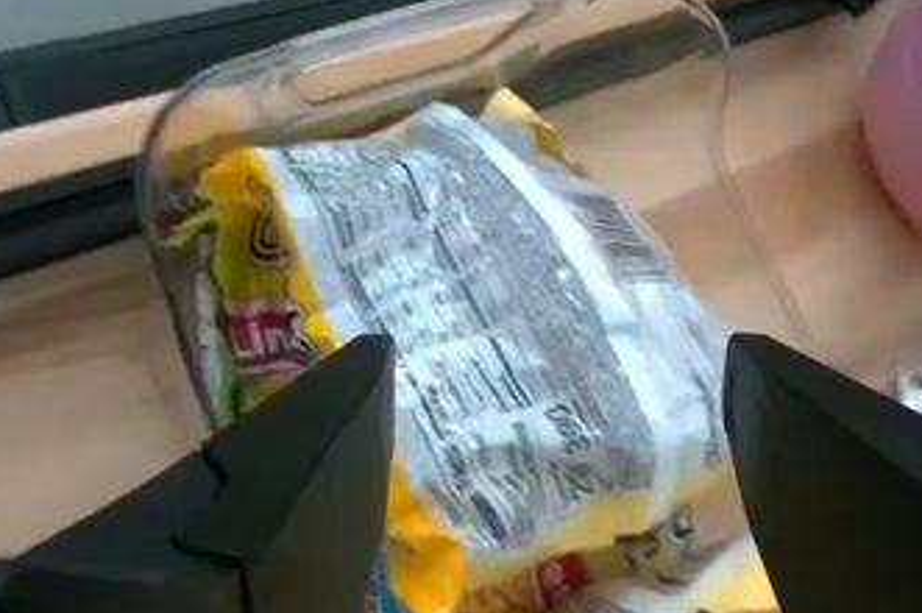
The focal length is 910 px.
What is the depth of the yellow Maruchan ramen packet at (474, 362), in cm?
21.2
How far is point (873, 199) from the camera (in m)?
0.424
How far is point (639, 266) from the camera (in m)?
0.225
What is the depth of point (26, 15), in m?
1.105
